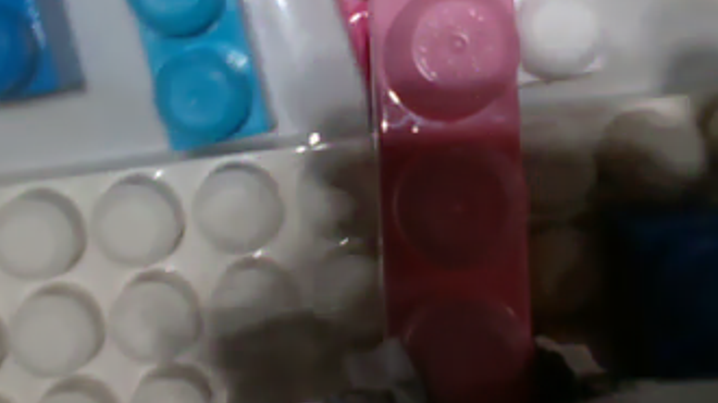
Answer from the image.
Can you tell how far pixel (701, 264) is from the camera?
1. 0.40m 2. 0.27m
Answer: 2
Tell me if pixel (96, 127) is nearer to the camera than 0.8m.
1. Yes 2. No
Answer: 1
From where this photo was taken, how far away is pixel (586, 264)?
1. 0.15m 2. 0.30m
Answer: 2
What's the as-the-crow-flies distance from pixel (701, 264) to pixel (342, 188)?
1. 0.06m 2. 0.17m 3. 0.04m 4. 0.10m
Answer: 4
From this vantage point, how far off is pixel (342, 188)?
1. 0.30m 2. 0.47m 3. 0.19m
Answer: 1
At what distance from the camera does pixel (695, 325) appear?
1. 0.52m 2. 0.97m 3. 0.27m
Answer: 3
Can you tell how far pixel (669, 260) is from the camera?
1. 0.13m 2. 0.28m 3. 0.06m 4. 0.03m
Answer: 2
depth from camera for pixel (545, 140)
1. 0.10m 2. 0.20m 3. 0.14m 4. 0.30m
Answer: 4
